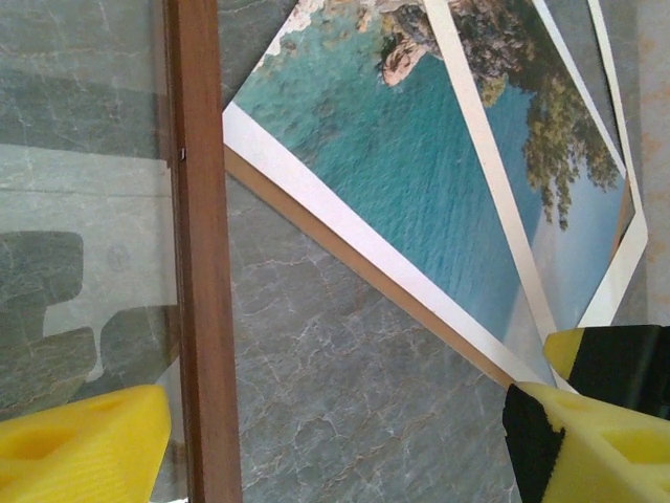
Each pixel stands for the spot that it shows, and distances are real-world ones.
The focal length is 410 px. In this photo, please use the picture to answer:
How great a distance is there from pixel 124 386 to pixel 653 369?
0.26 m

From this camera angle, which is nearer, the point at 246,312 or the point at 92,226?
the point at 92,226

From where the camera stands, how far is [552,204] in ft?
1.16

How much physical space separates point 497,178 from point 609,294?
0.777 feet

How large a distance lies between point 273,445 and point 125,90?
0.16 meters

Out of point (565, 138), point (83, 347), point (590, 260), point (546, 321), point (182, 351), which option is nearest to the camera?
point (83, 347)

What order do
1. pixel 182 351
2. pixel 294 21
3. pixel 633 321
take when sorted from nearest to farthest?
pixel 182 351 < pixel 294 21 < pixel 633 321

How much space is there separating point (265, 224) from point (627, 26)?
551 mm

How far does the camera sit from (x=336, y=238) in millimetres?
207

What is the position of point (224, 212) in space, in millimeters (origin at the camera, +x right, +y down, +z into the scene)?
(-42, -16, 163)

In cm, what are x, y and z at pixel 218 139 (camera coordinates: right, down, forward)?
(-4.4, -4.4, 16.2)

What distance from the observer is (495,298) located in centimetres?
29.4

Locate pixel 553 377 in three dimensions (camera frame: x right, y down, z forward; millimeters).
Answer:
(189, 106, 346)

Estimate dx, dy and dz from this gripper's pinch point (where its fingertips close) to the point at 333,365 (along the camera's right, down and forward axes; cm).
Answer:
(0.1, 2.1, 11.1)

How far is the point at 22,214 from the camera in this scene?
5.09 inches

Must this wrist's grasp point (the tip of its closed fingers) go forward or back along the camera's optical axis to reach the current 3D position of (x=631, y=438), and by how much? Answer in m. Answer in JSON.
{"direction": "back", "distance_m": 0.024}

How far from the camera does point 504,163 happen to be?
1.000ft

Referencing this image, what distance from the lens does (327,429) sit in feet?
0.66

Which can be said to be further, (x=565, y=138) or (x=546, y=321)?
(x=565, y=138)

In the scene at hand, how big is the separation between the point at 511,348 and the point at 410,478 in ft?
0.42

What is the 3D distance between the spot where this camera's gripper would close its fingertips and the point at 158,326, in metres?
0.09

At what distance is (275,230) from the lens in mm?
186

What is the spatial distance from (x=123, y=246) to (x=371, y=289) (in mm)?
124

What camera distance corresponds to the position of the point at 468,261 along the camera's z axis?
0.27m

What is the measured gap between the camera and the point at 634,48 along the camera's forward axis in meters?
0.50

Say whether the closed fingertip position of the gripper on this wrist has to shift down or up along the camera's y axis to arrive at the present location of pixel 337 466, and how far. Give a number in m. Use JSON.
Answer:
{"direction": "down", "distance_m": 0.072}

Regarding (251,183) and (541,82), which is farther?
(541,82)
